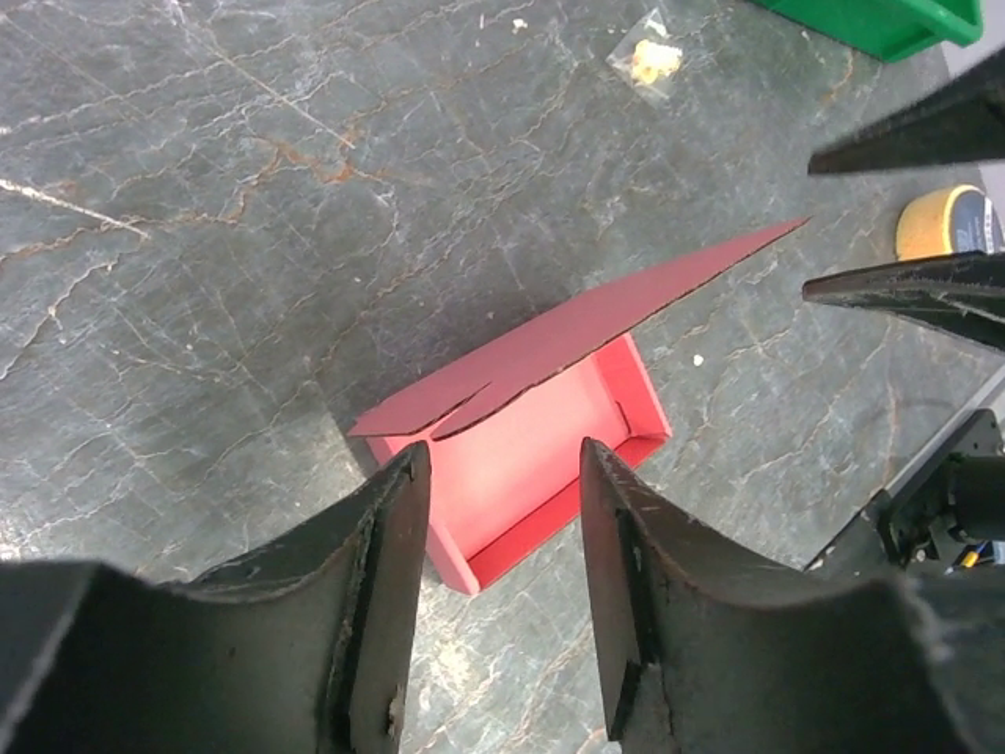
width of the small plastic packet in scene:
3.6 cm
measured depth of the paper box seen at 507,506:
27.4 cm
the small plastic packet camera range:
34.8 cm
